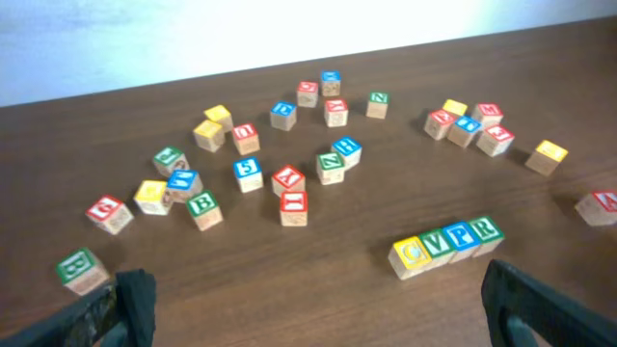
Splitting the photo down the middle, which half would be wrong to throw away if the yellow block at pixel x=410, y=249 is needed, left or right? right
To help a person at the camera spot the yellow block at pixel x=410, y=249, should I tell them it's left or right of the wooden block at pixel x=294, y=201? right
